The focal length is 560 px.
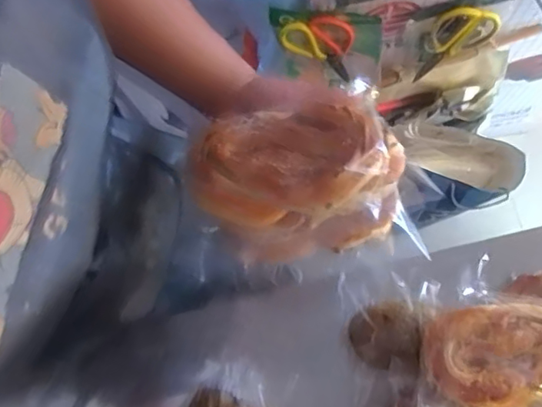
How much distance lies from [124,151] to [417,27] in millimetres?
519

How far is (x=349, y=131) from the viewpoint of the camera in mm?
461

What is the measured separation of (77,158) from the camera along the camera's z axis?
376 millimetres

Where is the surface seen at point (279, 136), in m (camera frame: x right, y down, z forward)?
(0.008, -0.058, 0.479)

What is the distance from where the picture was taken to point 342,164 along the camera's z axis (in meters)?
0.438

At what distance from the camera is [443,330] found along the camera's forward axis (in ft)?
1.796

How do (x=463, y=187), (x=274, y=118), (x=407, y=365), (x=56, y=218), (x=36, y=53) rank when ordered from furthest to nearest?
(x=463, y=187), (x=407, y=365), (x=274, y=118), (x=56, y=218), (x=36, y=53)

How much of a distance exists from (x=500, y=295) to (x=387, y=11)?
40.5 centimetres

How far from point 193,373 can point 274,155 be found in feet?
0.993

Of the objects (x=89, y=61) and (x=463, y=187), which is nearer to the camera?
(x=89, y=61)

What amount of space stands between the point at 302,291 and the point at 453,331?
189 millimetres

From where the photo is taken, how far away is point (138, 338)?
63.9 centimetres

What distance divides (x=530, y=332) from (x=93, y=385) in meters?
0.471

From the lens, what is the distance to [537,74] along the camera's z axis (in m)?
1.076

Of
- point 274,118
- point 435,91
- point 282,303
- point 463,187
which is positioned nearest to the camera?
point 274,118

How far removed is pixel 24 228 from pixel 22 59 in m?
0.101

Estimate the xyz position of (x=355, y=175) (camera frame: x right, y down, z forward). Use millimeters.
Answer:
(68, -23, 440)

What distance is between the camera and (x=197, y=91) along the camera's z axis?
521mm

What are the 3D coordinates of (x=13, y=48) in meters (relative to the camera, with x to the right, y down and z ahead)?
(-0.136, -0.083, 0.300)

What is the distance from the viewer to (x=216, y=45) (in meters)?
0.501

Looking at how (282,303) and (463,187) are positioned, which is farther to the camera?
(463,187)

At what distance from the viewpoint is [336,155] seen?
1.479 ft

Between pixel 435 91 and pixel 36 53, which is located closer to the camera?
pixel 36 53
